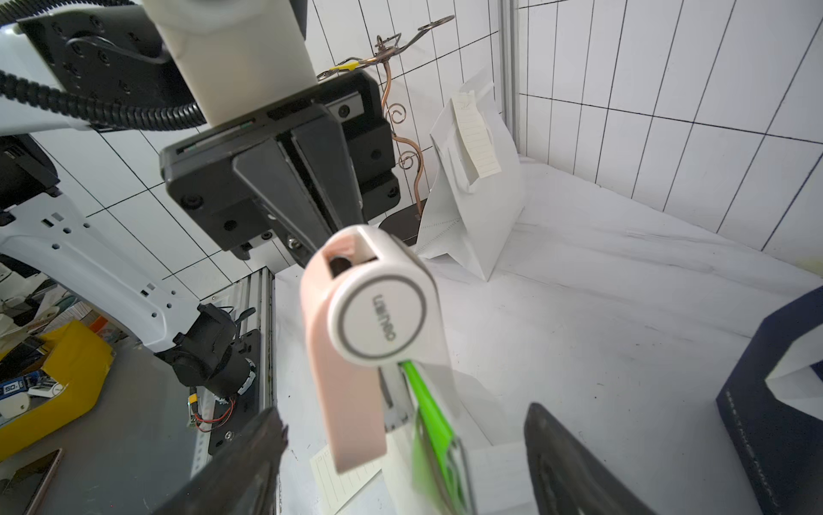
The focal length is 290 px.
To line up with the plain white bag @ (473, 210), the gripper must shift right.
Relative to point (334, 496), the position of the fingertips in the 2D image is higher.
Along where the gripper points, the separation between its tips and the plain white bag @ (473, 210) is 0.362 m.
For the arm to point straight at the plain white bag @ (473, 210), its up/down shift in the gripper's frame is 0.048 m down.
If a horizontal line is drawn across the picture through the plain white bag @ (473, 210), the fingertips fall below it.
